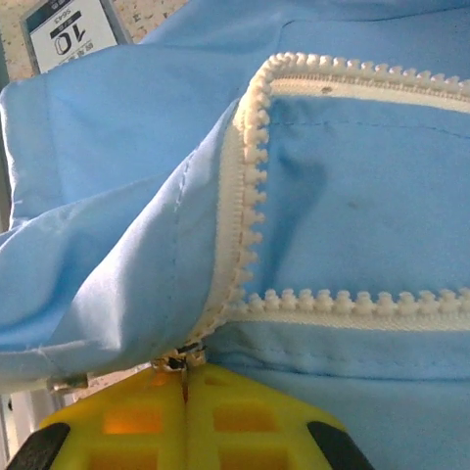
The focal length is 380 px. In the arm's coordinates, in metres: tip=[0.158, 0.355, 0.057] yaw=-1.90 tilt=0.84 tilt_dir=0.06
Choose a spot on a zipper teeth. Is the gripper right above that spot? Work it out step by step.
Zipper teeth: at (292, 66)
Spot straight below the gripper: (187, 381)
Gap right in the image ≈ 0.033 m
Gap up in the image ≈ 0.070 m
Image right, in the arm's axes = (cos(yaw), sin(yaw)) = (cos(-1.90), sin(-1.90)) = (-0.323, -0.946)
Image up, in the arm's axes = (-sin(yaw), cos(yaw)) = (0.946, -0.323)
Move = gap right · image right + gap up · image up = 0.033 · (-0.323, -0.946) + 0.070 · (0.946, -0.323) = (0.056, -0.054) m
New position = tip + move = (0.158, 0.355) + (0.056, -0.054) = (0.214, 0.301) m
Length of the move = √(0.056² + (-0.054)²) = 0.078 m
Lined up (within 0.02 m)? 0.078 ≥ 0.02, so no
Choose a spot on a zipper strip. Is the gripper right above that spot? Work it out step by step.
Zipper strip: at (311, 68)
Spot straight below the gripper: (187, 381)
Gap right in the image ≈ 0.037 m
Gap up in the image ≈ 0.070 m
Image right, in the arm's axes = (cos(yaw), sin(yaw)) = (cos(-1.90), sin(-1.90)) = (-0.323, -0.946)
Image up, in the arm's axes = (-sin(yaw), cos(yaw)) = (0.946, -0.323)
Move = gap right · image right + gap up · image up = 0.037 · (-0.323, -0.946) + 0.070 · (0.946, -0.323) = (0.054, -0.058) m
New position = tip + move = (0.158, 0.355) + (0.054, -0.058) = (0.212, 0.297) m
Length of the move = √(0.054² + (-0.058)²) = 0.079 m
Lined up (within 0.02 m)? 0.079 ≥ 0.02, so no
